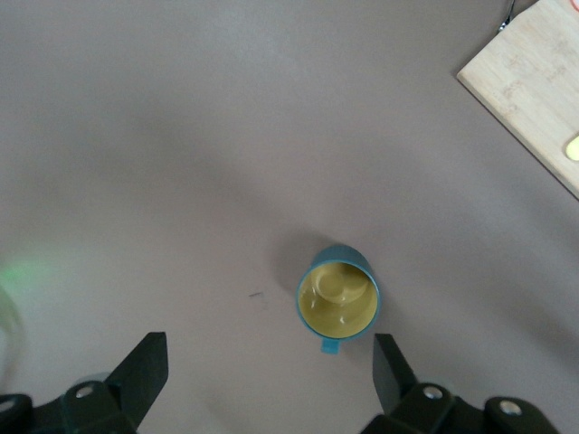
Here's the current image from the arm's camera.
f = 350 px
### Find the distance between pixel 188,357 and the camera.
around 19.0 inches

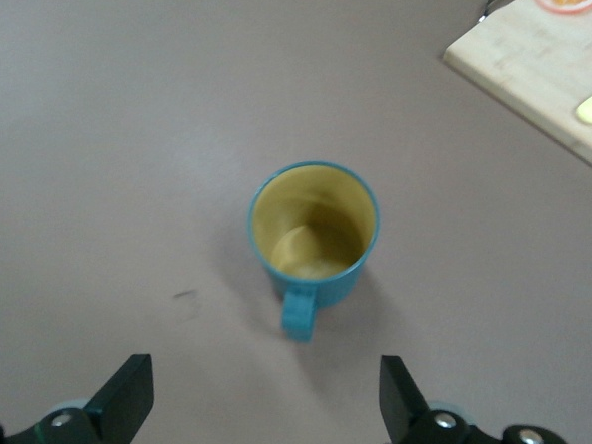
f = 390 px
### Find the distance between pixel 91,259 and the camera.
around 13.4 inches

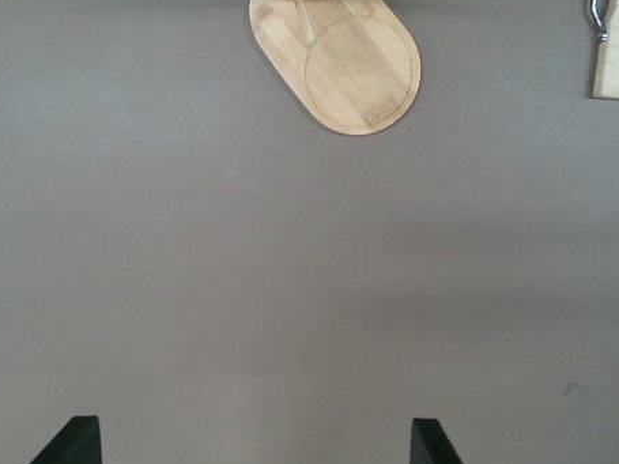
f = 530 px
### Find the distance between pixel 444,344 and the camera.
around 25.6 inches

